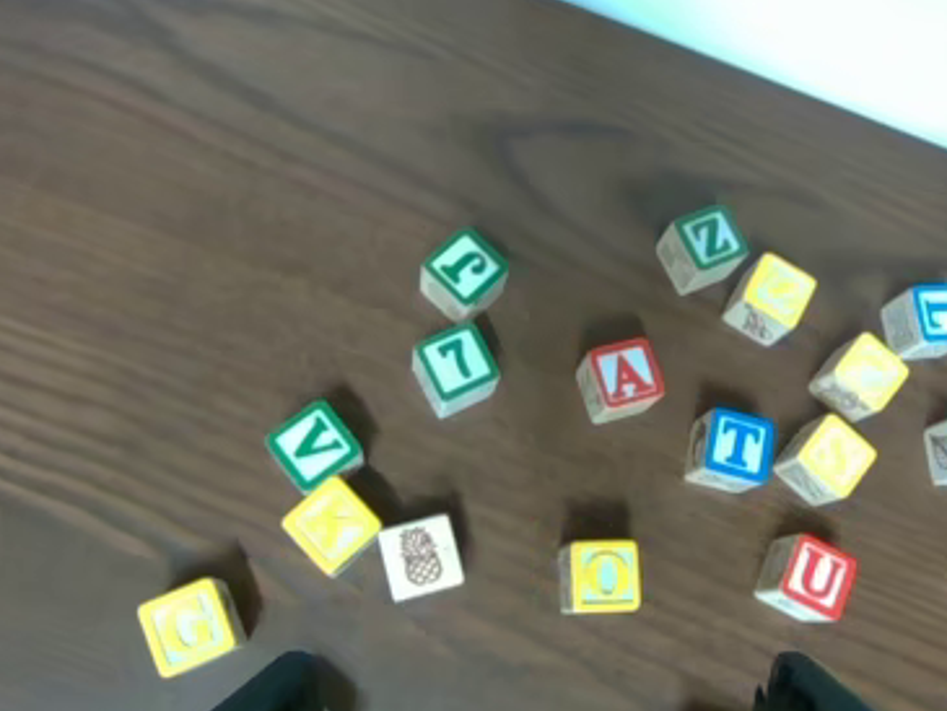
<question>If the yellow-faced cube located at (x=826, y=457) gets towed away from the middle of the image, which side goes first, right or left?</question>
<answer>right</answer>
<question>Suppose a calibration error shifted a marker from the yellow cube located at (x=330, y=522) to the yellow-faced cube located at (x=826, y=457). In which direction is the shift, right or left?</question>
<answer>right</answer>
